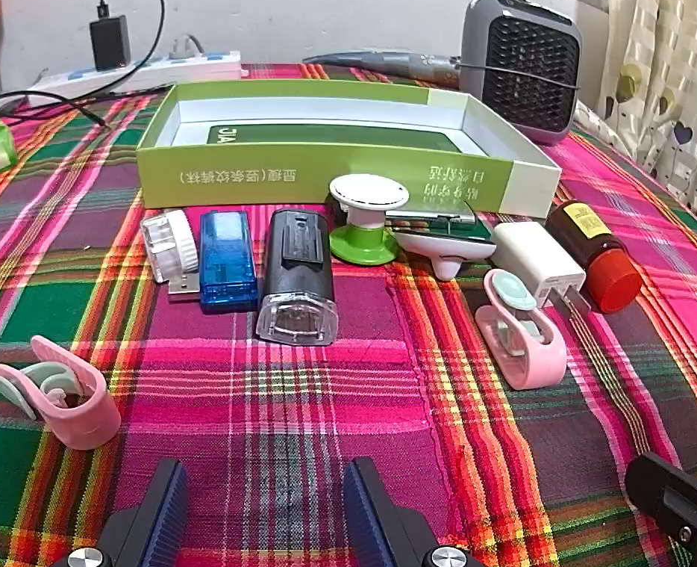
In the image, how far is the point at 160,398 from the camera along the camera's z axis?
0.442 feet

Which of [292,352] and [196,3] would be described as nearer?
[292,352]

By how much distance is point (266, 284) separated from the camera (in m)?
0.160

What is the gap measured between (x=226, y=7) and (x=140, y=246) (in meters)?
0.587

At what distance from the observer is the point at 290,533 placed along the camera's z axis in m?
0.107

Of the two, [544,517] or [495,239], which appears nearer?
[544,517]

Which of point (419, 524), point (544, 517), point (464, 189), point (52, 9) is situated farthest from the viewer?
point (52, 9)

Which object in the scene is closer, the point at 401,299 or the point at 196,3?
the point at 401,299

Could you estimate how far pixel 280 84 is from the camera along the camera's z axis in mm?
333

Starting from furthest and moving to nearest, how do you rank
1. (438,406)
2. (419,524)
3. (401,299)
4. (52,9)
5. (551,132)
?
1. (52,9)
2. (551,132)
3. (401,299)
4. (438,406)
5. (419,524)

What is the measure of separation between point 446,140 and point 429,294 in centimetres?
20.3

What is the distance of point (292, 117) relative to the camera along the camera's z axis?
34.9 cm

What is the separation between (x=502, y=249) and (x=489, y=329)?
0.047 meters

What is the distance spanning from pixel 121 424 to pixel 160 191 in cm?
13.7

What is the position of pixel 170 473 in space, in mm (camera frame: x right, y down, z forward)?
(-41, 45, 96)

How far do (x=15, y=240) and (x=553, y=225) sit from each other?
0.287 meters

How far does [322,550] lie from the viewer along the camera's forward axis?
10.4cm

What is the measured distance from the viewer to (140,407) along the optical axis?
13.1 centimetres

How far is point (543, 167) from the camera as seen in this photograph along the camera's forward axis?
0.819 ft

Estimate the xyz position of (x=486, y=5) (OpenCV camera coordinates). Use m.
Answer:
(0.129, -0.242, 0.336)

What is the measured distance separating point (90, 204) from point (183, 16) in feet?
1.740

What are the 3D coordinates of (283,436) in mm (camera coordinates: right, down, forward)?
(-19, 45, 130)

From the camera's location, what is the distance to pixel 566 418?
14.9cm
